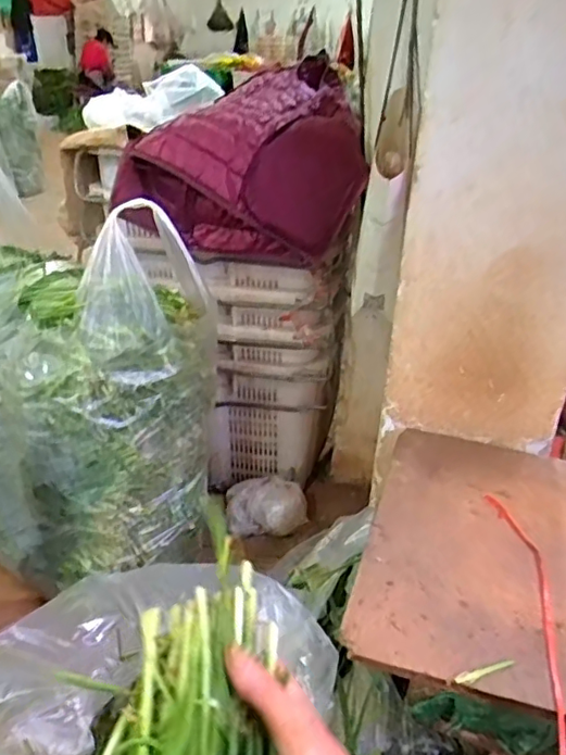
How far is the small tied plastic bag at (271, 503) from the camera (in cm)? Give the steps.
Opposite edges: (226, 506), (307, 506)
Real size ≈ 17.6 cm
Size in pixels = 307 - 226 = 81 px
Focal length ≈ 630 px
Distance from the camera = focal length * real size / size in pixels = 630 * 17.6 / 81 = 136.9 cm
